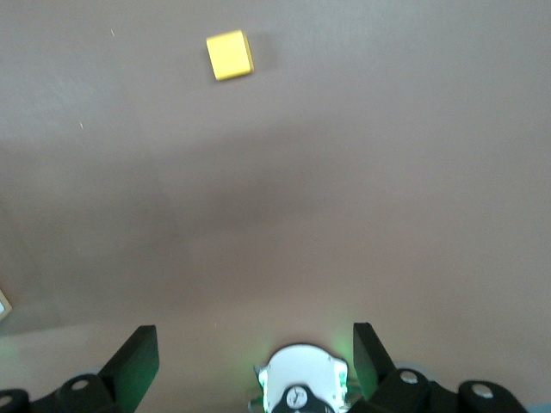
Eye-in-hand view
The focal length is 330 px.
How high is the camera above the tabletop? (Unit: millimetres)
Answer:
approximately 528 millimetres
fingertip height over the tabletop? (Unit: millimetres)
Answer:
approximately 400 millimetres
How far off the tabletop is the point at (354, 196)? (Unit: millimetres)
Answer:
approximately 0 millimetres
